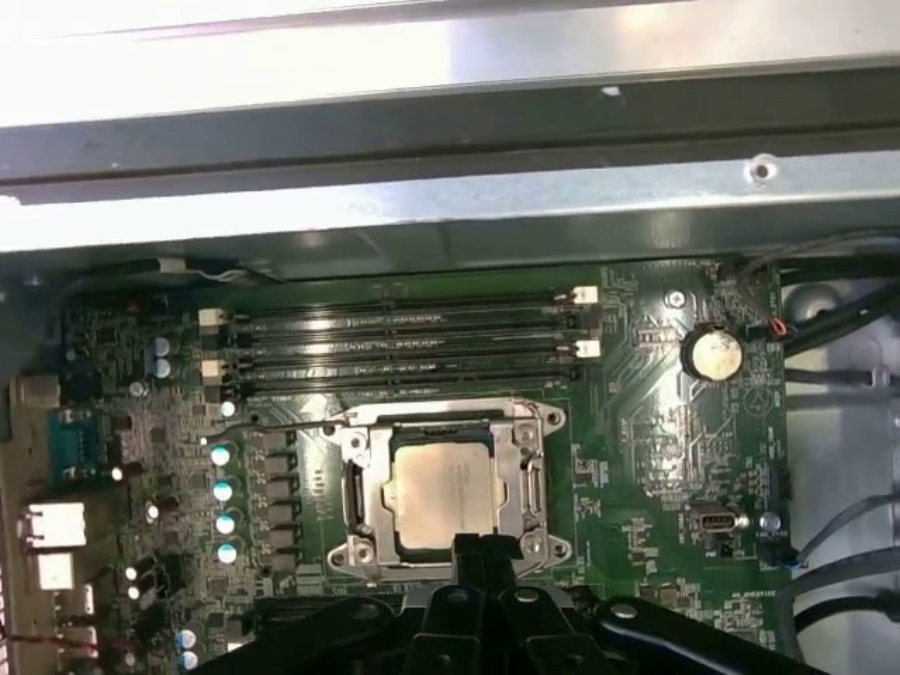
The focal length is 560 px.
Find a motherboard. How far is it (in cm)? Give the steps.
Pixel: (273, 450)
Opposite edges: (47, 483), (783, 451)
Apparent size = sqrt((783 - 47)**2 + (483 - 451)**2) = 737 px
Physical size ~ 31.2 cm
Distance = focal length * physical size / apparent size = 560 * 31.2 / 737 = 23.7 cm
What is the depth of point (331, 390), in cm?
23.9
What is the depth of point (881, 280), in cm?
24.5
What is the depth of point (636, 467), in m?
0.237
